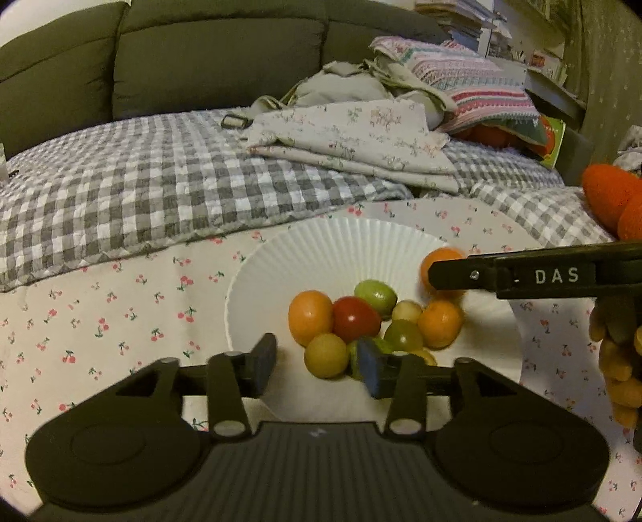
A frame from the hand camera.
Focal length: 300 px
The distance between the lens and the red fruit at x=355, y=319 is 193 mm.
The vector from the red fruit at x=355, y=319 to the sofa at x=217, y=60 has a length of 740 mm.
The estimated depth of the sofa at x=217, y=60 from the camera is 589 mm.
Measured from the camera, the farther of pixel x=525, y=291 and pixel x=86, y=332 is pixel x=86, y=332.
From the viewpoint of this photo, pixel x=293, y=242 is 250 mm away.
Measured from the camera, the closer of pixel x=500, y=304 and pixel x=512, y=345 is pixel x=512, y=345.
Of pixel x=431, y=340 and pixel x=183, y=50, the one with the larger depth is pixel x=183, y=50.
